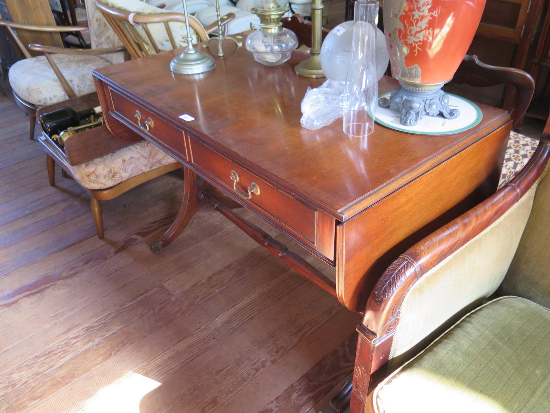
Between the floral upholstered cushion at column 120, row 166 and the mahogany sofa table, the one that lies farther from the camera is the floral upholstered cushion.
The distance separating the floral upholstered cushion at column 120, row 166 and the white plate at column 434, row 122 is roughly 132 cm.
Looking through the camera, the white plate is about 167 cm away.
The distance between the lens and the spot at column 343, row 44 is 177 cm.
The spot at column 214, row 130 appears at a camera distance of 172 cm.
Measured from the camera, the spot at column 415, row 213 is 160 cm away.
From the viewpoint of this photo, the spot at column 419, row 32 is 152 cm away.
